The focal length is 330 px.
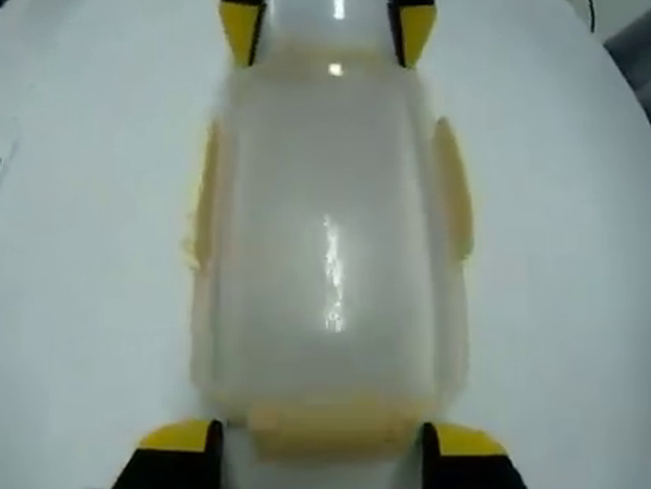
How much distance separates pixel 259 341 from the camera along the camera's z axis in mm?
128

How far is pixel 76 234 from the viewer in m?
0.14

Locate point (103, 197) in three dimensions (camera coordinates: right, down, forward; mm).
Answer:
(-120, -27, 151)

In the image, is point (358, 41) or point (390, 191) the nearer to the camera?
point (390, 191)

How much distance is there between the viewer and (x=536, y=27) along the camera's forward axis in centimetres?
21.5

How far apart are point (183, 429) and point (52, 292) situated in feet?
0.39

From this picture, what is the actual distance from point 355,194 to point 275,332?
0.07 meters

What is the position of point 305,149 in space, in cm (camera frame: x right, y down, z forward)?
(-1.0, -4.7, 15.8)

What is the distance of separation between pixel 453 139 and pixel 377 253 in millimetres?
78

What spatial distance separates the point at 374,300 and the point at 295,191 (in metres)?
0.06

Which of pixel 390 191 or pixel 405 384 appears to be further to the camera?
pixel 390 191

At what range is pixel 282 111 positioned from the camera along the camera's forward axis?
166 millimetres

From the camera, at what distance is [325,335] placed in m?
0.13

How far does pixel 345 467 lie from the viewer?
0.11m

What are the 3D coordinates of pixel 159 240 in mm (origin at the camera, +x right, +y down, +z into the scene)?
(-77, -3, 143)

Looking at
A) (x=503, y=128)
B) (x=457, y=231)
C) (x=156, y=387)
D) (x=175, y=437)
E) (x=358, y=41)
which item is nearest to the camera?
(x=175, y=437)

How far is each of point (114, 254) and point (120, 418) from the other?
0.259 feet

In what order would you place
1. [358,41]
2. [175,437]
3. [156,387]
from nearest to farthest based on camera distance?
1. [175,437]
2. [156,387]
3. [358,41]

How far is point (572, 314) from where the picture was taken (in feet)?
0.43

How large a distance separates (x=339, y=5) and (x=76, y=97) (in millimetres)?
210

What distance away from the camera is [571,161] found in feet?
0.53

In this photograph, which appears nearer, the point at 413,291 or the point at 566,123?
the point at 413,291

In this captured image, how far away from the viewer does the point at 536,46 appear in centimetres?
20.2
